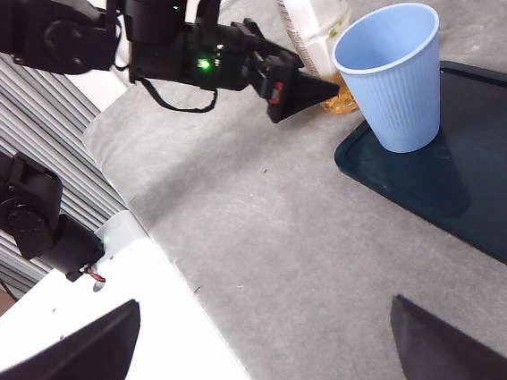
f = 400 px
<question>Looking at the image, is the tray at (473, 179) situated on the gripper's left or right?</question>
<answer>Pretty sure it's right.</answer>
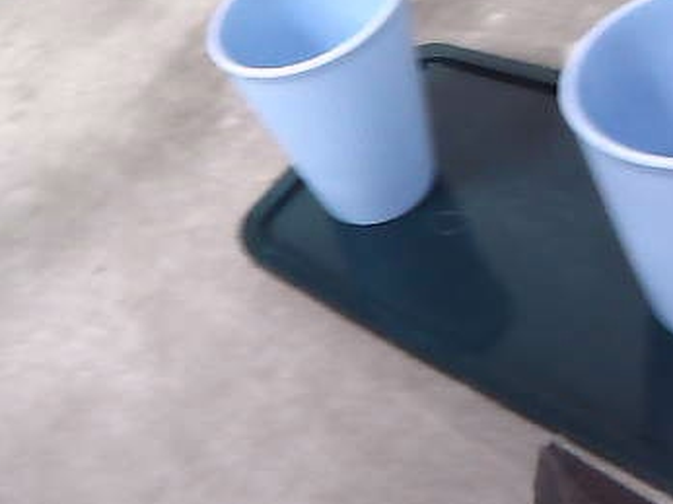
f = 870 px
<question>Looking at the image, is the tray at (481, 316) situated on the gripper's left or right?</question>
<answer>Pretty sure it's right.</answer>
